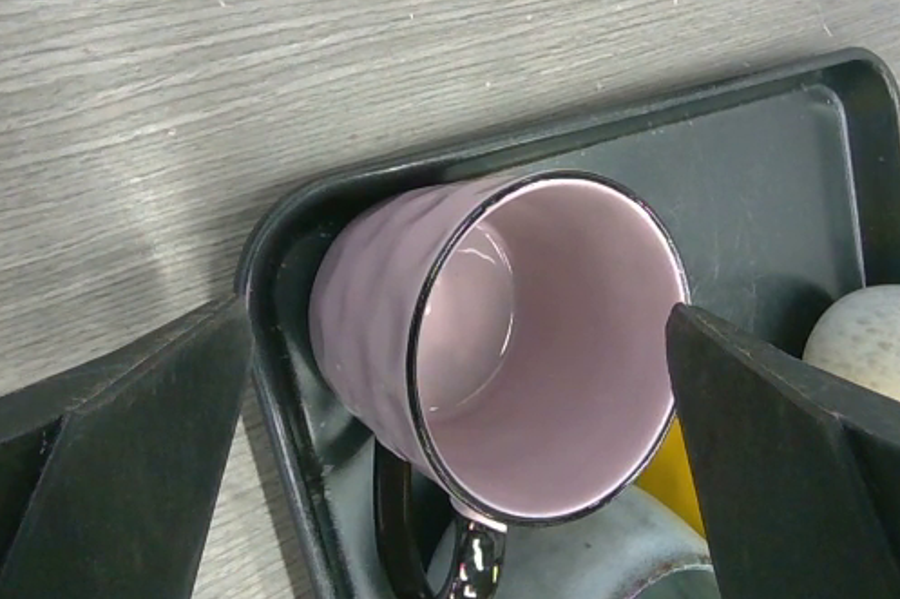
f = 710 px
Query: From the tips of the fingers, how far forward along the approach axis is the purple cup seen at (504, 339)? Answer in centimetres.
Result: 5.4
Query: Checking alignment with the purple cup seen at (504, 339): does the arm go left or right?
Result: right
